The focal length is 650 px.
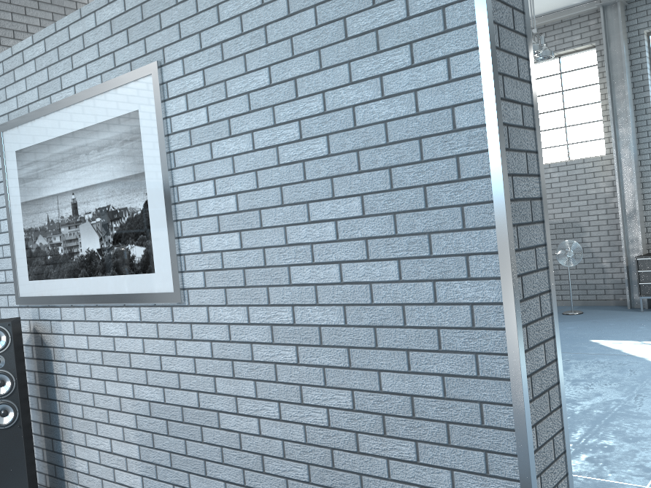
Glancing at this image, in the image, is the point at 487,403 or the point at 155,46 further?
the point at 155,46

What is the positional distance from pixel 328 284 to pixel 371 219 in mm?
290

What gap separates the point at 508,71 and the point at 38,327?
9.37 feet

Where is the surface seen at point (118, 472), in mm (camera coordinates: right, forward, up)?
(-999, 3146, -1103)

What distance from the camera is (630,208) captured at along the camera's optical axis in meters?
8.17

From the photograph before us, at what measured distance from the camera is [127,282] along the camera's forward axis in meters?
2.95

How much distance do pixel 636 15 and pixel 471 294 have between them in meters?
7.83

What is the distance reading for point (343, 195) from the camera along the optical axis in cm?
214

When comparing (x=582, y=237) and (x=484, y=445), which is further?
(x=582, y=237)

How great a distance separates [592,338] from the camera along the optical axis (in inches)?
259

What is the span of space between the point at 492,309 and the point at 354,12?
3.36 feet

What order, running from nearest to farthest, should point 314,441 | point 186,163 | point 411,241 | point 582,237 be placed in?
point 411,241 → point 314,441 → point 186,163 → point 582,237

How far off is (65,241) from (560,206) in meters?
7.32

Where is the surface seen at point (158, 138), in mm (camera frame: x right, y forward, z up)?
(-704, 2730, 442)

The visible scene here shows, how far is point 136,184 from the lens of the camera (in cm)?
285

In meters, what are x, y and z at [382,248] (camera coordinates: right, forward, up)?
(0.18, 2.06, -0.01)

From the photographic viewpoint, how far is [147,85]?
9.02ft

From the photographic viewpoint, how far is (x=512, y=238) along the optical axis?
1.80 m

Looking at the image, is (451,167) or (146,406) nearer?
(451,167)

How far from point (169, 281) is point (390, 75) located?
52.4 inches

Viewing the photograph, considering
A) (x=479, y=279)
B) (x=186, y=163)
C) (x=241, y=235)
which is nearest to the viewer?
(x=479, y=279)

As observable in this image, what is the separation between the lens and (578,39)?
8638 millimetres

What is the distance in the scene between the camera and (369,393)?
2134 millimetres
